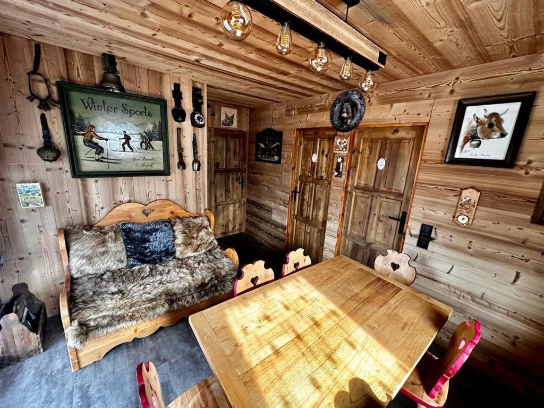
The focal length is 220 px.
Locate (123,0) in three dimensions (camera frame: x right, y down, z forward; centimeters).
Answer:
(-78, -108, 114)

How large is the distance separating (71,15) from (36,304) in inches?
92.9

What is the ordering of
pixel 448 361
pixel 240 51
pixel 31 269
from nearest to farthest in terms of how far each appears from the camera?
pixel 448 361, pixel 240 51, pixel 31 269

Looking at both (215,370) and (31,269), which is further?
(31,269)

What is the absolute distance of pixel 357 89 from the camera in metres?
2.37

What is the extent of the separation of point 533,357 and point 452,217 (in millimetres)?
1111

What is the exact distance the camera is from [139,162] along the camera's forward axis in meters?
2.33

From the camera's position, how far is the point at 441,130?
1860 millimetres

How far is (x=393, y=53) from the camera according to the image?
5.14ft

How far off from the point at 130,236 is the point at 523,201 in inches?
131

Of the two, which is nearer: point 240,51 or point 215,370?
point 215,370

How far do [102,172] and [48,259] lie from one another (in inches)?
37.3

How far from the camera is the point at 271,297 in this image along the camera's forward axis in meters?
1.41

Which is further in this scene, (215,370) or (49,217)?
(49,217)

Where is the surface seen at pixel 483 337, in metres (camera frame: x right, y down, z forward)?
(1.73, 1.09, 1.77)

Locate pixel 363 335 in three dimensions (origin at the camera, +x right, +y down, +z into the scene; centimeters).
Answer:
(49, 70, 115)

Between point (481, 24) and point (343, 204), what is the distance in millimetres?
1835

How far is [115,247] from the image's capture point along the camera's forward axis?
82.4 inches

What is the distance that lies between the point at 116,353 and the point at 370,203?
2796mm

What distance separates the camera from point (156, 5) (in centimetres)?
118

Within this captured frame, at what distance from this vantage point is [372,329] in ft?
3.91

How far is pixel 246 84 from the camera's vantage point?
249cm

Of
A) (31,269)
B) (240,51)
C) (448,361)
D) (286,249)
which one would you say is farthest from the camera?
(286,249)
